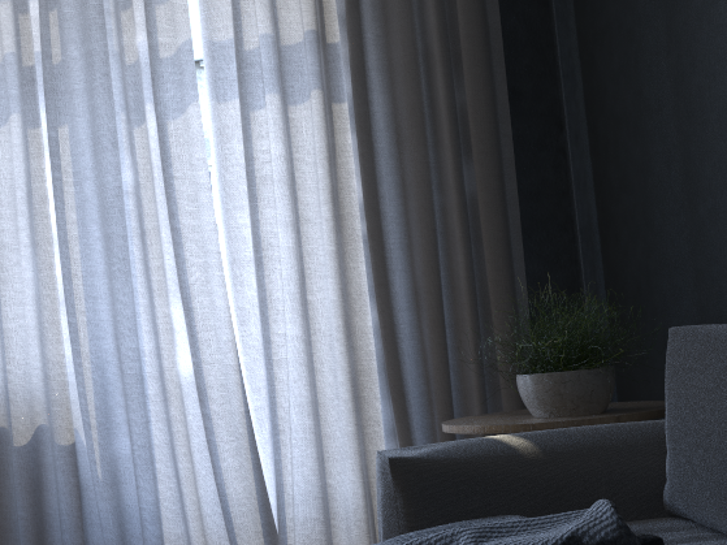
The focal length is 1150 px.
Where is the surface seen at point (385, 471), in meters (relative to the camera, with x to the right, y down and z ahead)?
(0.05, 0.42, 2.40)

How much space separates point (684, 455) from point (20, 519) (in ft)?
6.70

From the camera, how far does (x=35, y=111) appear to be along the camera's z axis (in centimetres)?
344

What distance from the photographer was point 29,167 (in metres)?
3.42

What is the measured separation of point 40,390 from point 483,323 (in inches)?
54.0

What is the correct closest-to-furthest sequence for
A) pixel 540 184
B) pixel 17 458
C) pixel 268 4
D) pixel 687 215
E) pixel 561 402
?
pixel 561 402 → pixel 687 215 → pixel 17 458 → pixel 268 4 → pixel 540 184

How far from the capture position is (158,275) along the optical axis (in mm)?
3410

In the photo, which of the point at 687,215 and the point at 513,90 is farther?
the point at 513,90

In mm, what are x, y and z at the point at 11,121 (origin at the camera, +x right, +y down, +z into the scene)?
(-1072, -459, 3469)

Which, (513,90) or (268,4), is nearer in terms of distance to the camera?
(268,4)

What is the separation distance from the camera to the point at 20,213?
3.45 metres

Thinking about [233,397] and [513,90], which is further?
[513,90]

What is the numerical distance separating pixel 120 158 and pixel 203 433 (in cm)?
87

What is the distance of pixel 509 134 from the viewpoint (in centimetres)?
369

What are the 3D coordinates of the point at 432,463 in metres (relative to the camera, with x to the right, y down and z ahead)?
(0.14, 0.39, 2.37)

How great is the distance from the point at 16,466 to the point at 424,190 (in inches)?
58.3

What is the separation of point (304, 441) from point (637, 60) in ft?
4.81

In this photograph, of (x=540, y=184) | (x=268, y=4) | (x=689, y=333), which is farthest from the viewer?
(x=540, y=184)

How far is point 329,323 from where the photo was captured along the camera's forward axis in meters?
3.53

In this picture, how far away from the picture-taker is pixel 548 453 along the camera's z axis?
240 centimetres

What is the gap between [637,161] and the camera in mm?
3291

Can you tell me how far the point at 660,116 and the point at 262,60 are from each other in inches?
48.1

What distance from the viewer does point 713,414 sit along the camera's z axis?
2006 mm
